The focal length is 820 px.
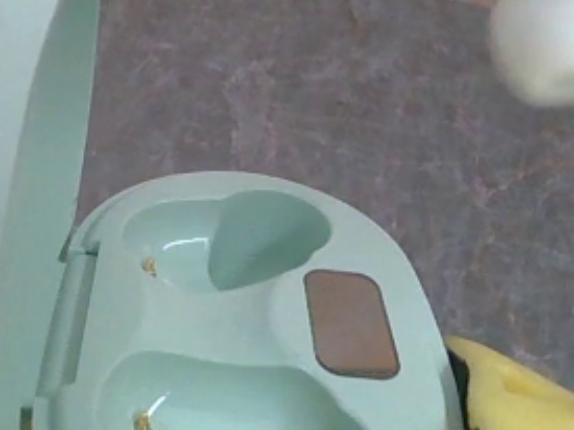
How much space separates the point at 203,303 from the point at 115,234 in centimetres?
1.5

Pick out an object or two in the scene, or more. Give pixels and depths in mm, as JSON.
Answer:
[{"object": "case", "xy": [264, 410], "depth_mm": 80}]

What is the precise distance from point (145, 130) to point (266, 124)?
7.7 centimetres

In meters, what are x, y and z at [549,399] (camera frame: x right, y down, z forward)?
(0.024, 0.017, 0.081)

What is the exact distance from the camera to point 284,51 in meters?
0.581

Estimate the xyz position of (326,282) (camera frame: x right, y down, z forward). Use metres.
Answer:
(0.004, 0.007, 0.090)

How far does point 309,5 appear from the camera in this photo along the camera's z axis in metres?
0.626

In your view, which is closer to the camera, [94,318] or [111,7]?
[94,318]

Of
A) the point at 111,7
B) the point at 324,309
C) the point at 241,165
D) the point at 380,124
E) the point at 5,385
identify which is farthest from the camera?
the point at 111,7

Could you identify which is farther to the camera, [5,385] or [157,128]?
[157,128]

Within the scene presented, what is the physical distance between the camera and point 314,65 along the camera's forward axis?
0.573m

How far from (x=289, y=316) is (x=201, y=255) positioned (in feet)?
0.072

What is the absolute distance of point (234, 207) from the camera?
10.4 cm

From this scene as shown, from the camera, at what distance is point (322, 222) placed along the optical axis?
0.332 ft

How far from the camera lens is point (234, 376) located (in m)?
0.080

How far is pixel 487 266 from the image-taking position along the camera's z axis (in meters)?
0.466

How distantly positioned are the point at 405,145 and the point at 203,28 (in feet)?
0.576

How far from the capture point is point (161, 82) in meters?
0.542
